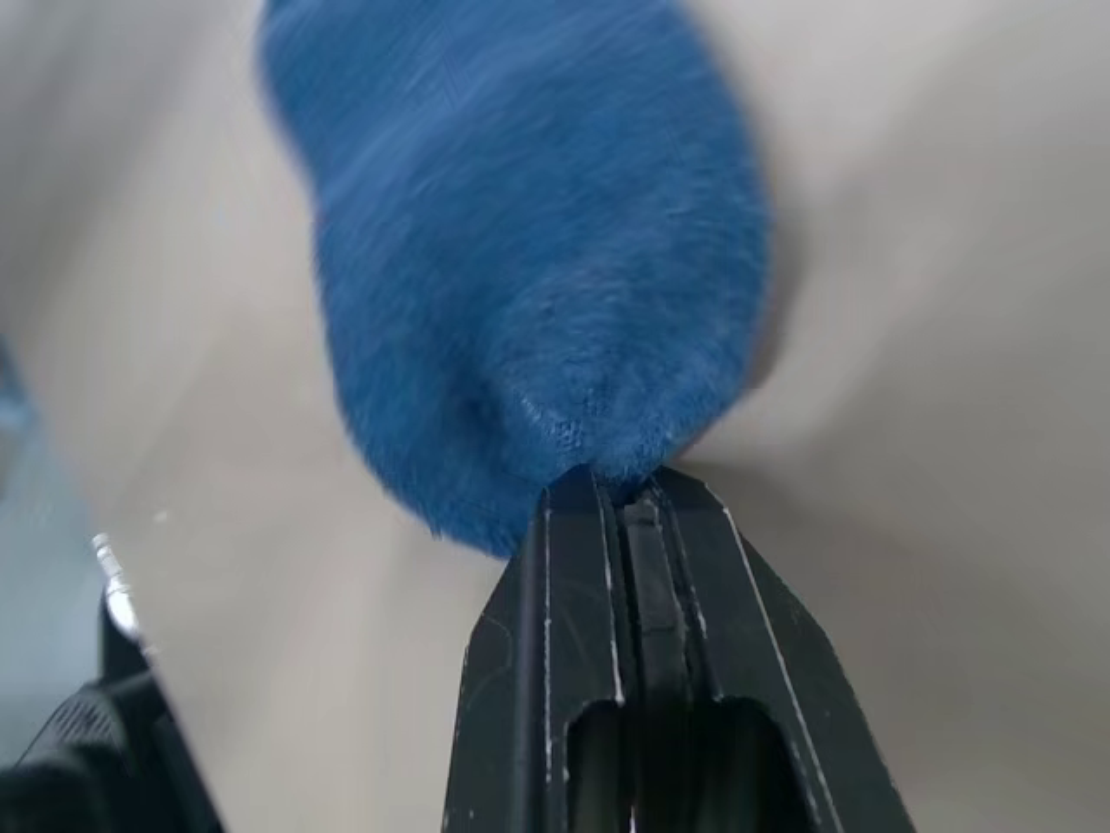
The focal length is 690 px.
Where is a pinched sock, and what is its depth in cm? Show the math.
Pixel: (522, 261)
Endpoints: (321, 292), (761, 193)
Apparent size = sqrt((761 - 321)**2 + (292 - 193)**2) = 451 px
Physical size ~ 7.1 cm
Distance = focal length * physical size / apparent size = 690 * 7.1 / 451 = 10.9 cm
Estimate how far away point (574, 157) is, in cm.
10.1
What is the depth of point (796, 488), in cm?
9.0
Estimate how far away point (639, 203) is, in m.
0.10
